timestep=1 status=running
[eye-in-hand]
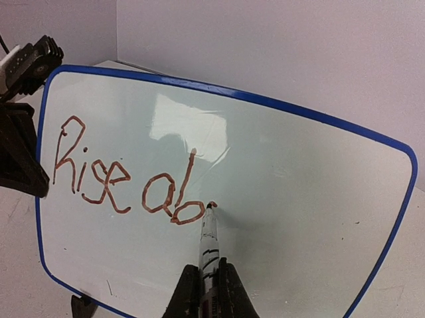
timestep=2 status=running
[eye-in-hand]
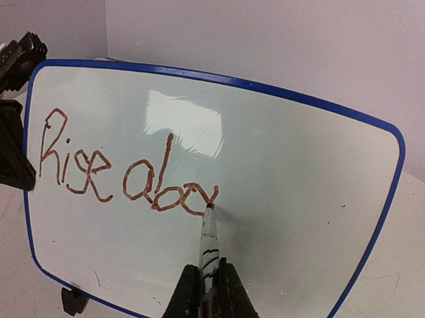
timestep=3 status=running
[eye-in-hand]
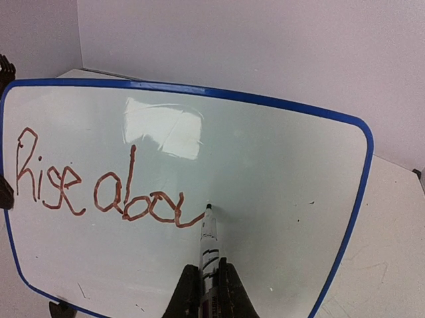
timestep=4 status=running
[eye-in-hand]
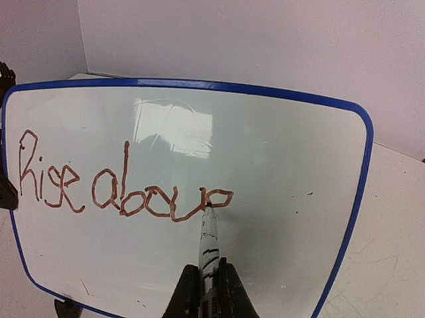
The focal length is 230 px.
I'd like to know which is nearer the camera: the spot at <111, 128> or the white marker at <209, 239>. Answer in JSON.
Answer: {"value": "white marker at <209, 239>"}
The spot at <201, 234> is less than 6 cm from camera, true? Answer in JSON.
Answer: {"value": false}
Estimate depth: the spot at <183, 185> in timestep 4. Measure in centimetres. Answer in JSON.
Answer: {"value_cm": 14.4}
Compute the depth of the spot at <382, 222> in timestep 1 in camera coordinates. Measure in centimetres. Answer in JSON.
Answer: {"value_cm": 12.9}
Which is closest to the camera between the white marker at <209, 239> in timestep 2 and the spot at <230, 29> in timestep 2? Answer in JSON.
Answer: {"value": "white marker at <209, 239> in timestep 2"}
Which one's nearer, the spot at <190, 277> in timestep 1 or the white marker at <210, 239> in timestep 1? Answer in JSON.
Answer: {"value": "spot at <190, 277> in timestep 1"}
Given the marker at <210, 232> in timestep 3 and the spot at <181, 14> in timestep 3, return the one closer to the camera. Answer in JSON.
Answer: {"value": "marker at <210, 232> in timestep 3"}
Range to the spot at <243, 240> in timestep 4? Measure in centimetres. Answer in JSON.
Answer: {"value_cm": 14.6}
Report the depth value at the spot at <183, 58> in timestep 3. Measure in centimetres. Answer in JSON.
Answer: {"value_cm": 57.0}
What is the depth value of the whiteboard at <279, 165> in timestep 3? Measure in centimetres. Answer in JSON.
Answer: {"value_cm": 13.8}
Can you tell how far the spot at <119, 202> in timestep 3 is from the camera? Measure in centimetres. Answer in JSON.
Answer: {"value_cm": 14.7}
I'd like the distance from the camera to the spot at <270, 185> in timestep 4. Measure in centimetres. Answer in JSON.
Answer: {"value_cm": 13.9}
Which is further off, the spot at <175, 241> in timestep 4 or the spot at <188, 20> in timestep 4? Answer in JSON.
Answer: {"value": "spot at <188, 20> in timestep 4"}
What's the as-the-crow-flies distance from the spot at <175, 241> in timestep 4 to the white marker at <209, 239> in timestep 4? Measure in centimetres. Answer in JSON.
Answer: {"value_cm": 5.0}
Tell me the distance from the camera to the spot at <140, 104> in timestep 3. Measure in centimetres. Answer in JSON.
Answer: {"value_cm": 13.5}
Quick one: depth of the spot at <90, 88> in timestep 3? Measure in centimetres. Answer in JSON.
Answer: {"value_cm": 13.4}
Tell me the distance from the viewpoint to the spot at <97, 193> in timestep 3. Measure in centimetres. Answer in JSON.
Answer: {"value_cm": 14.7}
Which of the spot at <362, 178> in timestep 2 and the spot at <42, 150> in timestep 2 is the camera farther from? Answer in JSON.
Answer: {"value": "spot at <42, 150> in timestep 2"}
